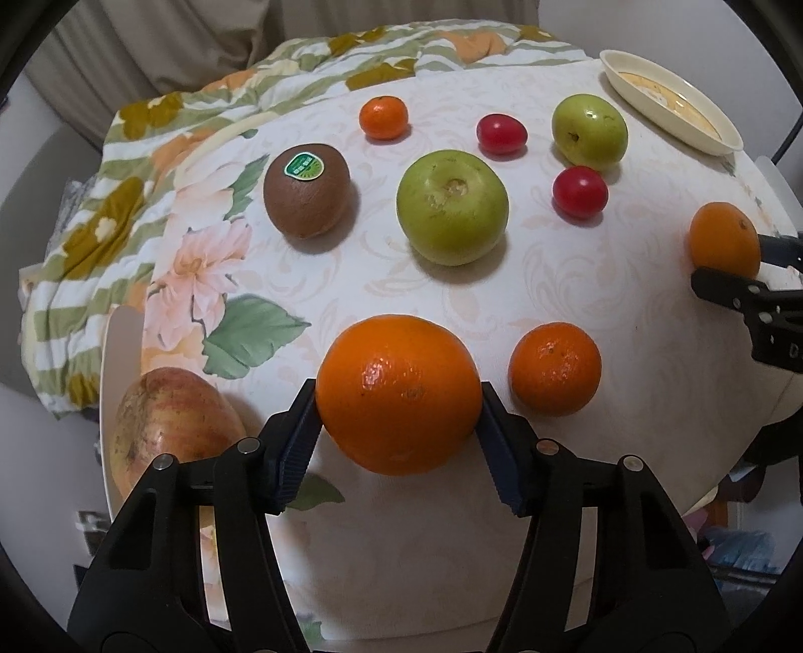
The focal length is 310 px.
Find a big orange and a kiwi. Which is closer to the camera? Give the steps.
Big orange: at (397, 389), depth ≈ 8.5 cm
Kiwi: at (305, 191), depth ≈ 14.4 cm
Comparison: 8.5 < 14.4
Closer: big orange
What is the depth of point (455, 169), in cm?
12.0
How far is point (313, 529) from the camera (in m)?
0.11
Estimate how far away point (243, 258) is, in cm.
17.7
